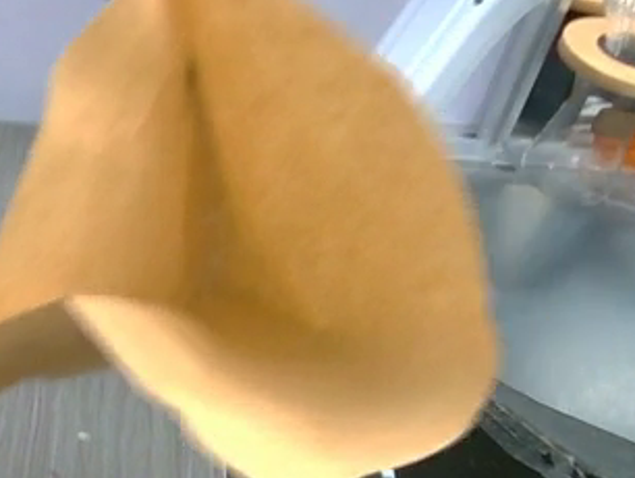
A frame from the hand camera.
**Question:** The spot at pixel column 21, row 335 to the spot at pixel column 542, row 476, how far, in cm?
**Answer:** 6.0 cm.

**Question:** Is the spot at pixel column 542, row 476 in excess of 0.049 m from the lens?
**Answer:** Yes.

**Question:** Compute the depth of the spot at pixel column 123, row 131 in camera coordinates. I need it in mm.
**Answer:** 92 mm.

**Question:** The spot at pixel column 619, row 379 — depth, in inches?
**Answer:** 26.9 in.

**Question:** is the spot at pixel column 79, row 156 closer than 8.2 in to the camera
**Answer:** Yes.

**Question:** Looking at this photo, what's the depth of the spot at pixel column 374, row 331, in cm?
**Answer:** 9.7 cm.

